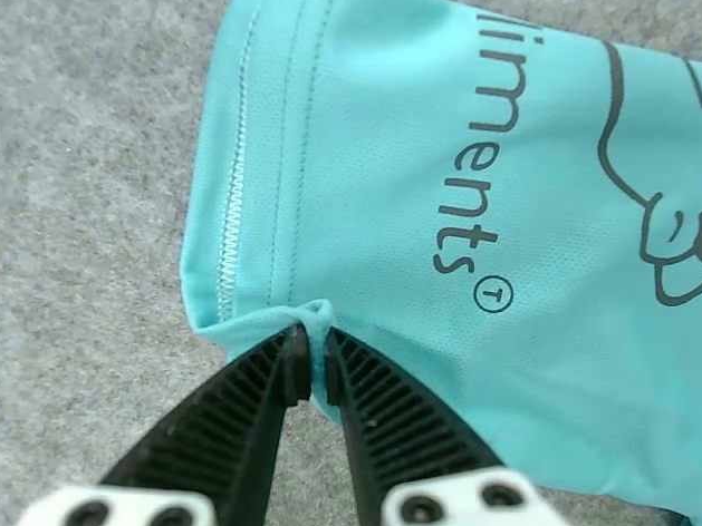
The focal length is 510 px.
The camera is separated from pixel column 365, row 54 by 5.2in.
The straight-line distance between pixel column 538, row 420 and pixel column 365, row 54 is 4.8in.
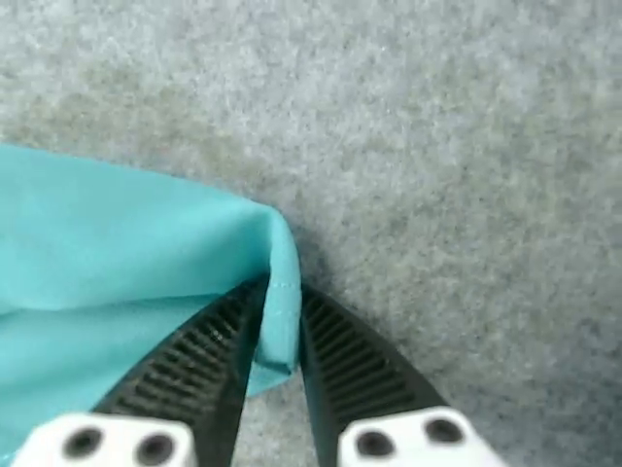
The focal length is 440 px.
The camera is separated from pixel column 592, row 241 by 4.2in.
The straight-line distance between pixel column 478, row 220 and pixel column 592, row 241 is 1.0in.
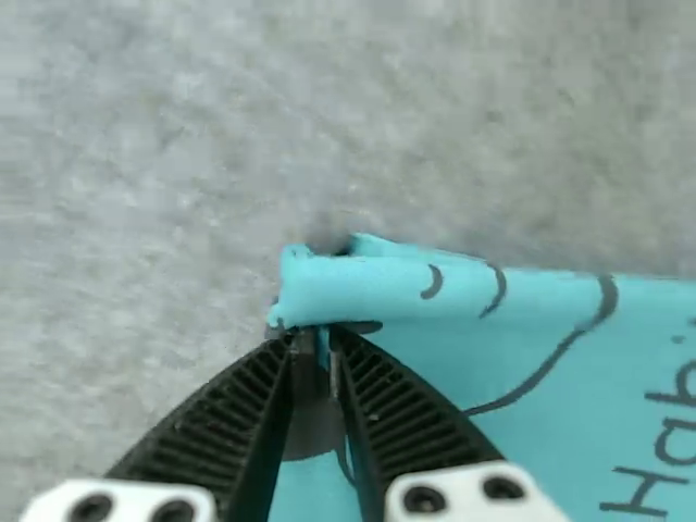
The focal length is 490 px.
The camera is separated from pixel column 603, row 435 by 5.1in.
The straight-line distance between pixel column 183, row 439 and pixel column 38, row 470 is 2.6in.
